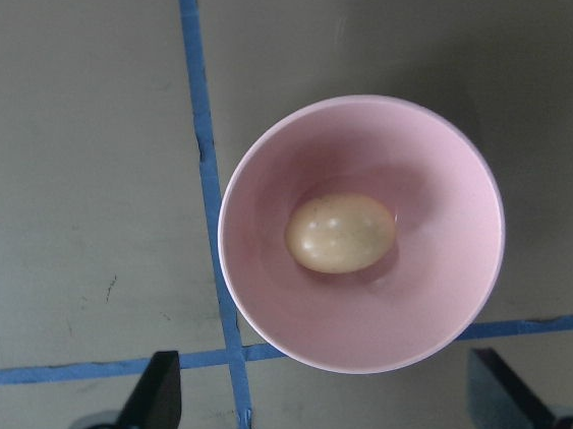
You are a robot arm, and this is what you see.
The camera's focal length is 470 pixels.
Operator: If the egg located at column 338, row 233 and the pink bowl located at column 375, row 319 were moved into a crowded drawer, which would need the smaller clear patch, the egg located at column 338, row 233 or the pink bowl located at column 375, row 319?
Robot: The egg.
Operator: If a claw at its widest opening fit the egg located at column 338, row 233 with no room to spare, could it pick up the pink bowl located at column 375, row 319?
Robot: No.
